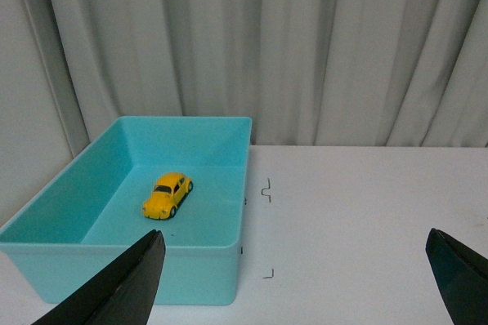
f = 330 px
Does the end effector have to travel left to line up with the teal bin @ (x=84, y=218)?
yep

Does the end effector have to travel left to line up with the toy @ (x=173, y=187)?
yep

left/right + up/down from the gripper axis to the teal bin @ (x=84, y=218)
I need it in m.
left by 0.255 m; down by 0.223 m

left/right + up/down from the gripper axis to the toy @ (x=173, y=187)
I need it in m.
left by 0.139 m; down by 0.204 m

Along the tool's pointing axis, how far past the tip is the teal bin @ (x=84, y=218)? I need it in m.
approx. 0.277 m

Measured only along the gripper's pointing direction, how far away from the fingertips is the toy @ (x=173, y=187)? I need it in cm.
approx. 32.7 cm

